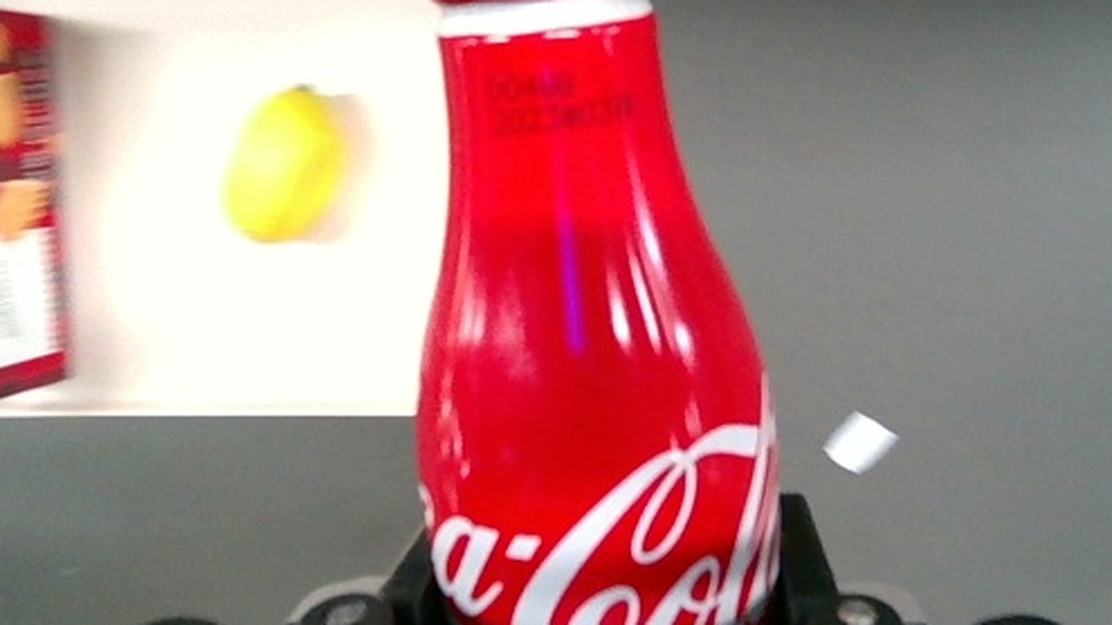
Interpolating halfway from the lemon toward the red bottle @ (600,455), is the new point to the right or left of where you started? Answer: right
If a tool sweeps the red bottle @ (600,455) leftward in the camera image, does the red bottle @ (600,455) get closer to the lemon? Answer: yes
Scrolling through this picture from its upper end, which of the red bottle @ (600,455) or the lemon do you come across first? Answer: the lemon
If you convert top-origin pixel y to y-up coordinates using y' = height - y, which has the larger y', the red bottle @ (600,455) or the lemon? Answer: the lemon
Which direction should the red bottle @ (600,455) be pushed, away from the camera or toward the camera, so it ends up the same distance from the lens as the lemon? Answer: away from the camera
